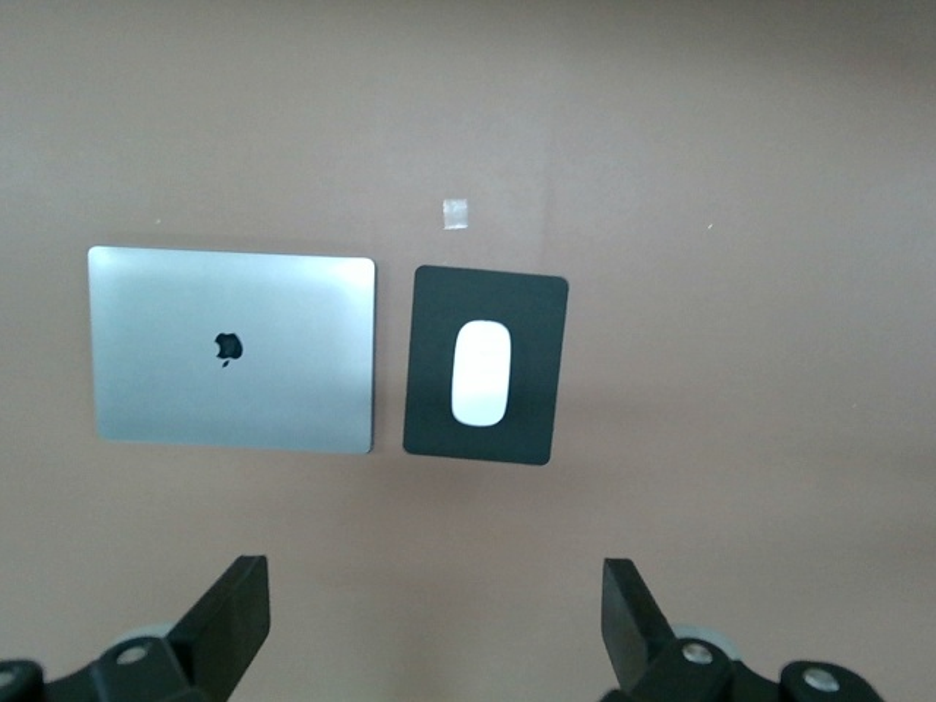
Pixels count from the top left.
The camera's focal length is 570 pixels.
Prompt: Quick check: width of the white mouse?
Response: About 6.0 centimeters, judging by the image.

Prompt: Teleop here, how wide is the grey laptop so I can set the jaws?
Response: Just about 20.9 centimeters.

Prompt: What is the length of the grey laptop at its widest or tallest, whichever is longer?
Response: I'd say 30.4 centimeters.

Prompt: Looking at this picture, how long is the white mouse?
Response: I'd say 11.5 centimeters.

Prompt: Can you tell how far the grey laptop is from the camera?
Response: 60.6 centimeters from the camera.

